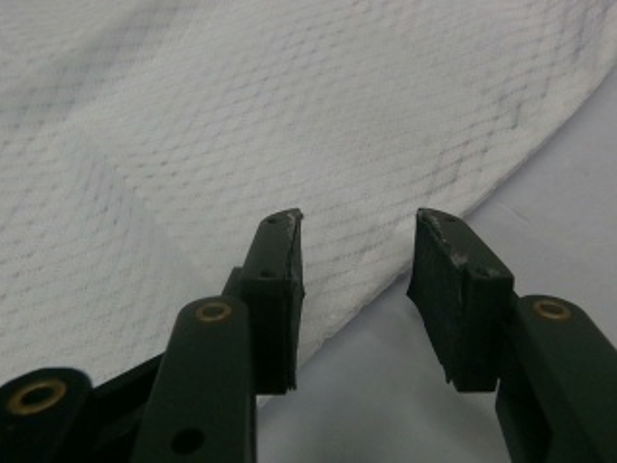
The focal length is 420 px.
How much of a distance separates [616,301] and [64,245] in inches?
6.66

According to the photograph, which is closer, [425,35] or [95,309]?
[95,309]

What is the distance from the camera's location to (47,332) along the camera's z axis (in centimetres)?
11.6

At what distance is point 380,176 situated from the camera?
0.13 m

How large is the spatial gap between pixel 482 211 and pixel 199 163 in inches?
3.76

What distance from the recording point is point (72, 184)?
0.519 ft

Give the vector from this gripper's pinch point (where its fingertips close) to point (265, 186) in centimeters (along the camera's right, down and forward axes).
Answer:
(-3.0, -2.1, 2.7)

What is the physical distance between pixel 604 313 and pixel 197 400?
0.340ft

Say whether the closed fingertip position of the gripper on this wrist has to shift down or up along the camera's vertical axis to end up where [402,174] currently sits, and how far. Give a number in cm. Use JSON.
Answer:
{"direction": "up", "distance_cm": 2.4}

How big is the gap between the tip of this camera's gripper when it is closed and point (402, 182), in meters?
0.03

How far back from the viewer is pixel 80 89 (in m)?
0.18

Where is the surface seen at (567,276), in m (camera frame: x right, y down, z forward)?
(0.070, 0.012, 0.109)

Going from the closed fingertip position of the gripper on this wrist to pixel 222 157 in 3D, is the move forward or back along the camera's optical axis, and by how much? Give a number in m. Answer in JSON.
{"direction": "forward", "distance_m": 0.037}

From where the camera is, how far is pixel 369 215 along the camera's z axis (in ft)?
0.37

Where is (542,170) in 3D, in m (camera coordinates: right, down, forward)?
(0.071, -0.018, 0.122)

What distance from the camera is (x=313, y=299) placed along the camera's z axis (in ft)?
0.33

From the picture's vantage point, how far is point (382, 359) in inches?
4.36

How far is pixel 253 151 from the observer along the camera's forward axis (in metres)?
0.15

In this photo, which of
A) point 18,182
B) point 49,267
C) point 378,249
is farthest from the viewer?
point 18,182

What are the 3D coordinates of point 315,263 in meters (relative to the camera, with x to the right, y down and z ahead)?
(0.002, 0.008, 0.107)

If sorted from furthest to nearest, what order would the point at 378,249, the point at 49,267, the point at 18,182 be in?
1. the point at 18,182
2. the point at 49,267
3. the point at 378,249

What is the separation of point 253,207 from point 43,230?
7.9 centimetres

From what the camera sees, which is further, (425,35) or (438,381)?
(425,35)

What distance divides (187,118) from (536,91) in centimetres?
12.3

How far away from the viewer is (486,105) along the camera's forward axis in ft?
0.45

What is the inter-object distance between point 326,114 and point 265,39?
0.152ft
